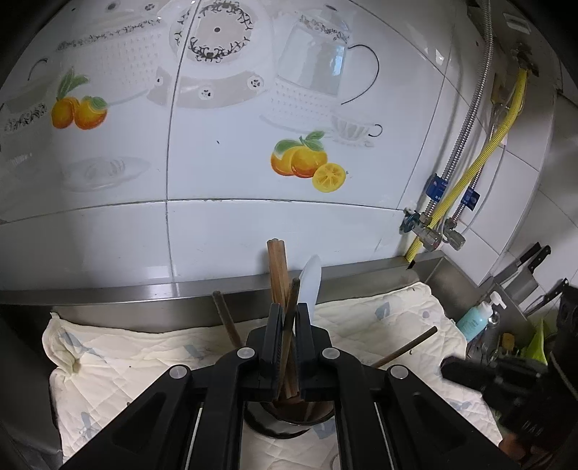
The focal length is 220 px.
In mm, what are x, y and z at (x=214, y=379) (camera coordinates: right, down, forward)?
(-25, 44, 64)

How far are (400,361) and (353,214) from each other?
0.29m

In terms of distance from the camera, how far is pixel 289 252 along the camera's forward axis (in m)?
0.30

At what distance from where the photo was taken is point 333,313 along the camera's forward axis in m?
0.37

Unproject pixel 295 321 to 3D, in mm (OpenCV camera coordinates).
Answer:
(3, 36, 112)

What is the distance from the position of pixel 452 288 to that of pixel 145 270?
0.69 meters

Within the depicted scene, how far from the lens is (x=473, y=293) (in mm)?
432

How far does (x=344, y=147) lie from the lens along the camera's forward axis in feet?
0.75

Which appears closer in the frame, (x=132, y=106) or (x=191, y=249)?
(x=132, y=106)

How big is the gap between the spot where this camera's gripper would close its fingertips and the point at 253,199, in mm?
137

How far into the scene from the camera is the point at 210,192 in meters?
0.20

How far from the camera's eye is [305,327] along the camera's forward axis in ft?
0.33

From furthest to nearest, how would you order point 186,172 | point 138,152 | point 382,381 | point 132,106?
point 186,172
point 138,152
point 132,106
point 382,381

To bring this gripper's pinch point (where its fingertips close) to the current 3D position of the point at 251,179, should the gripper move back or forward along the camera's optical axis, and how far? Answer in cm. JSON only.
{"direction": "forward", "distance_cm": 8.1}

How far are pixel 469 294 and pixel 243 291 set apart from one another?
0.57m

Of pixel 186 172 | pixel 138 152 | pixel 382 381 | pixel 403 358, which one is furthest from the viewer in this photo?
pixel 403 358

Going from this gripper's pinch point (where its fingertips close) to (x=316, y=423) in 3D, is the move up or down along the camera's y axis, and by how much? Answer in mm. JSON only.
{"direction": "down", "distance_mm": 125}

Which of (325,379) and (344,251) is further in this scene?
(344,251)

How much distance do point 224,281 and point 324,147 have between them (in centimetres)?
19.9

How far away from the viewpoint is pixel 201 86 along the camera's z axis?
0.440 feet

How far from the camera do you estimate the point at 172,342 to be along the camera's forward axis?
0.844 ft

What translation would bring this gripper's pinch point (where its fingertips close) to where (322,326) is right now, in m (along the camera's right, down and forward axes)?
(0.056, 0.094, 0.235)

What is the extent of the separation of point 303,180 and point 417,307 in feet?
1.42

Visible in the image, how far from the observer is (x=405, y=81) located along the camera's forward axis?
19.0cm

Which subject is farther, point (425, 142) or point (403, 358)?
point (403, 358)

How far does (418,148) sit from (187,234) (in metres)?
0.34

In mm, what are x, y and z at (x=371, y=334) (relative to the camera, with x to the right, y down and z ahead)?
(159, 161, 390)
